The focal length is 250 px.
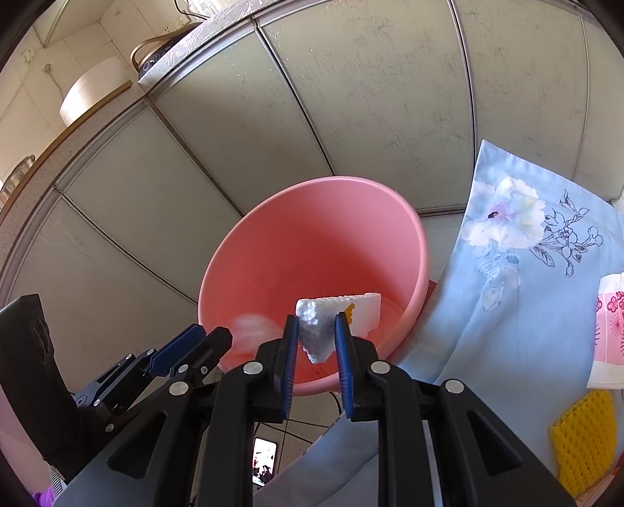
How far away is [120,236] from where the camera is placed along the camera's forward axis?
451 millimetres

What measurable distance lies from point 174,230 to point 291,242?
45.4cm

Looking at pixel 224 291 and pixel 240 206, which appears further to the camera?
pixel 240 206

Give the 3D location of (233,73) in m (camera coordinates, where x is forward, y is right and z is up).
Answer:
(0.441, -0.185, 0.422)

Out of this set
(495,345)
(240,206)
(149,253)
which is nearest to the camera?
(495,345)

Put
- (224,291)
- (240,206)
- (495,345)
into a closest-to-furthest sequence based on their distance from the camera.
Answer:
(495,345) < (224,291) < (240,206)

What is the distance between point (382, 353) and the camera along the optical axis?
14.4 centimetres

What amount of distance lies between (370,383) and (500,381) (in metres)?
0.112

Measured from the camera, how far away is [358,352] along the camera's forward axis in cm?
8.9

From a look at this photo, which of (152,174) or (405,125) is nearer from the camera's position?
(405,125)

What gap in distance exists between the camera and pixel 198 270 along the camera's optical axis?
676 mm

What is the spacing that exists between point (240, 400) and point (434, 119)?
61.3cm

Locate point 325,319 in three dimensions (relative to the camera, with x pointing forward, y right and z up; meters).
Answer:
(0.120, 0.007, -0.033)

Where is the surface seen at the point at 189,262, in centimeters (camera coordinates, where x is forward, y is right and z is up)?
(64.8, -35.4, -2.5)

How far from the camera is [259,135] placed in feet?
1.940

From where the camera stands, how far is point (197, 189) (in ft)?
2.266

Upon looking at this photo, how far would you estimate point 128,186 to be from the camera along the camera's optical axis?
47.0cm

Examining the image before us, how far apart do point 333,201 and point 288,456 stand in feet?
2.024

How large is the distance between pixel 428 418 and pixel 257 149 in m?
0.695

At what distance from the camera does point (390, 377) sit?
0.069 m

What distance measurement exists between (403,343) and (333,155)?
564mm

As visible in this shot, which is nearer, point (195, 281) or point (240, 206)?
point (195, 281)

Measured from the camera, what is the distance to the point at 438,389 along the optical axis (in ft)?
0.212
